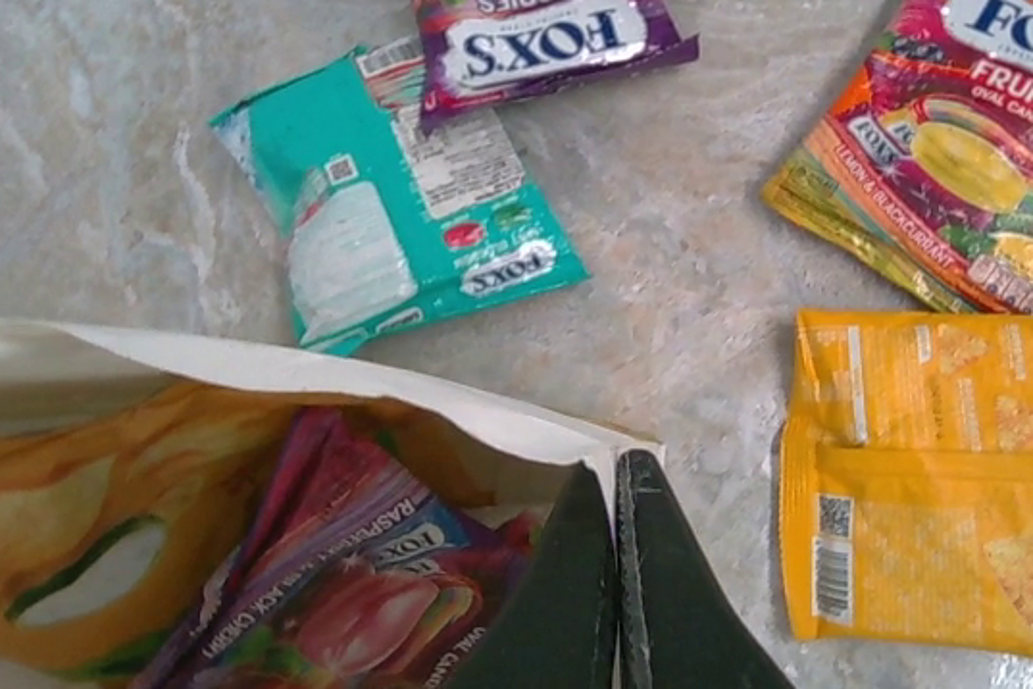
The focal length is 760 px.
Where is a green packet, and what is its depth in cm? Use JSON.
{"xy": [410, 229], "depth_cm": 34.0}
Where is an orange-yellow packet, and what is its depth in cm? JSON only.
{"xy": [976, 162], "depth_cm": 32.5}
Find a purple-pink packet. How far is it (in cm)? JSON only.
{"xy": [539, 0], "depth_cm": 36.3}
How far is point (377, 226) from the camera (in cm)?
33.8
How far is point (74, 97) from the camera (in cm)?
42.0
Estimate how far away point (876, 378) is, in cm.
30.1
